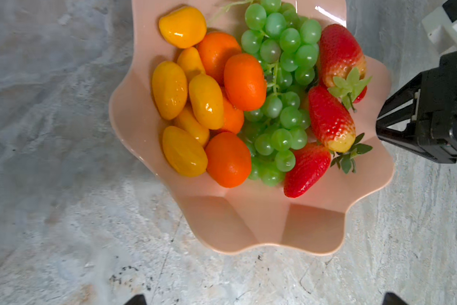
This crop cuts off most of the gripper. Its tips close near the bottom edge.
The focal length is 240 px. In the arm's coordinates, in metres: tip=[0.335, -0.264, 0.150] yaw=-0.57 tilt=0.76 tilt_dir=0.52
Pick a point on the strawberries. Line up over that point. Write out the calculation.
Strawberries: at (332, 119)
Going straight down, the gripper lands at: (202, 253)
Gap right in the image ≈ 0.094 m
Gap up in the image ≈ 0.108 m
Image right, in the arm's axes = (cos(yaw), sin(yaw)) = (cos(-0.57), sin(-0.57)) = (0.842, -0.540)
Image up, in the arm's axes = (-sin(yaw), cos(yaw)) = (0.540, 0.842)
Move = gap right × image right + gap up × image up = 0.094 × (0.842, -0.540) + 0.108 × (0.540, 0.842) = (0.137, 0.040) m
Goal = tip + move = (0.335, -0.264) + (0.137, 0.040) = (0.472, -0.224) m
Distance to move = √(0.137² + 0.040²) = 0.143 m
Already lined up (within 0.02 m)? 0.143 ≥ 0.02, so no
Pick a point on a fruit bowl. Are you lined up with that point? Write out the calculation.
Fruit bowl: at (253, 221)
Going straight down, the gripper lands at: (202, 253)
Gap right in the image ≈ 0.030 m
Gap up in the image ≈ 0.027 m
Image right, in the arm's axes = (cos(yaw), sin(yaw)) = (cos(-0.57), sin(-0.57)) = (0.842, -0.540)
Image up, in the arm's axes = (-sin(yaw), cos(yaw)) = (0.540, 0.842)
Move = gap right × image right + gap up × image up = 0.030 × (0.842, -0.540) + 0.027 × (0.540, 0.842) = (0.040, 0.007) m
Goal = tip + move = (0.335, -0.264) + (0.040, 0.007) = (0.375, -0.257) m
Distance to move = √(0.040² + 0.007²) = 0.041 m
Lined up (within 0.02 m)? 0.041 ≥ 0.02, so no
